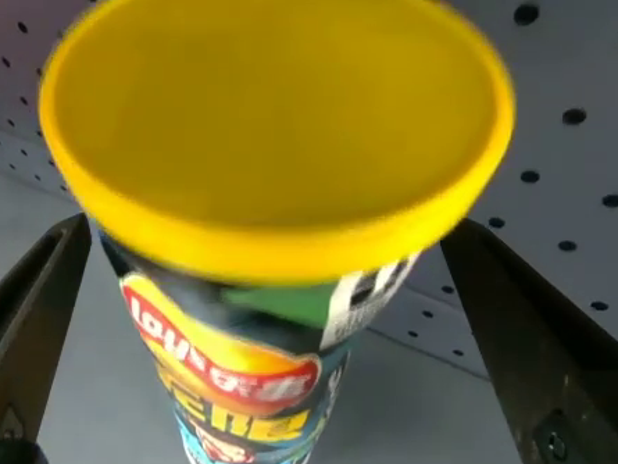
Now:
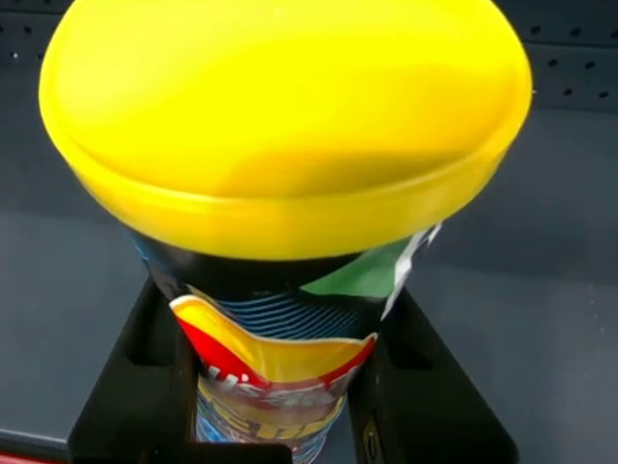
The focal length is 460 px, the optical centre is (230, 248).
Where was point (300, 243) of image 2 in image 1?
moved
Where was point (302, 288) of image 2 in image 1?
on the gripper
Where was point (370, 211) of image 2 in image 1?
moved
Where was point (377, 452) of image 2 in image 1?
on the gripper
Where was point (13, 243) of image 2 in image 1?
out of view
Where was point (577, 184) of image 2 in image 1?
out of view
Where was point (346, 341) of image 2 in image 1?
on the gripper
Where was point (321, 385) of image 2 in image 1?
on the gripper
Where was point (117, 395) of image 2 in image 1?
on the gripper
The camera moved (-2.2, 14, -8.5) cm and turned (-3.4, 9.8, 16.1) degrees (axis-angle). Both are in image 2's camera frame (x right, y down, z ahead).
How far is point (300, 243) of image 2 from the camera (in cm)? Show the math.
Match in image 1: it moved, so can't triangulate
Depth by eye ≈ 5.0 cm
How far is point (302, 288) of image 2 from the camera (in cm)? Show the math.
Match in image 1: it moves with the camera, so can't triangulate
Depth by eye ≈ 5.7 cm
